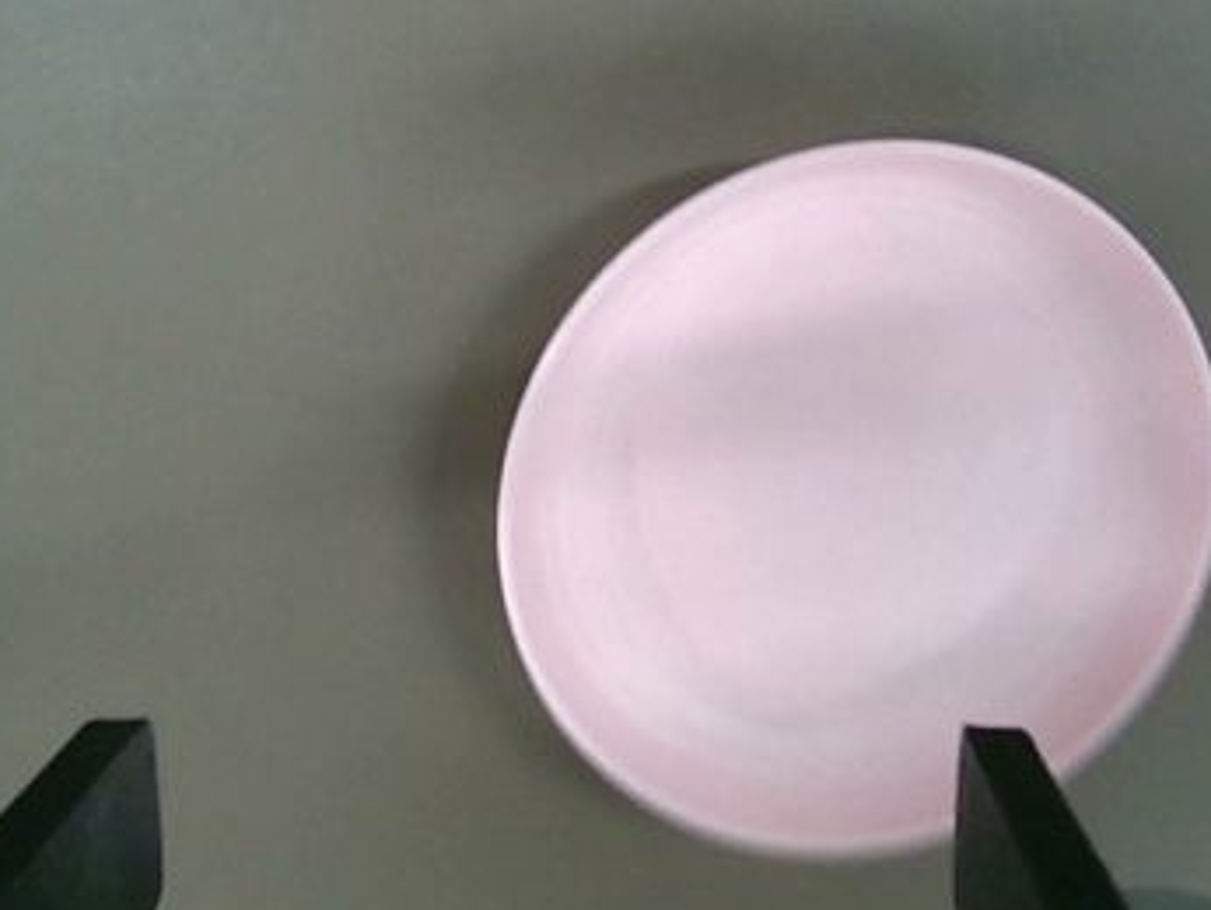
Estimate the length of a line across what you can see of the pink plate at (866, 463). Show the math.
True size ≈ 20.3 cm
Edge pixels: (529, 665), (1192, 325)
Size in the image = √((1192 − 529)² + (665 − 325)²) = 745 px
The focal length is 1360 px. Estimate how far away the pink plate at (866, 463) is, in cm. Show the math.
Distance = focal length × true size ÷ size in the image = 1360 × 20.3 ÷ 745 = 37.1 cm
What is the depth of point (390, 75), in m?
0.348
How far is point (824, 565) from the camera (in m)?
0.390
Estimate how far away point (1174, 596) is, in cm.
39.0
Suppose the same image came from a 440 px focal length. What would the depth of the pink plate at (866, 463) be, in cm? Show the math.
Distance = focal length × true size ÷ size in the image = 440 × 20.3 ÷ 745 = 12.0 cm
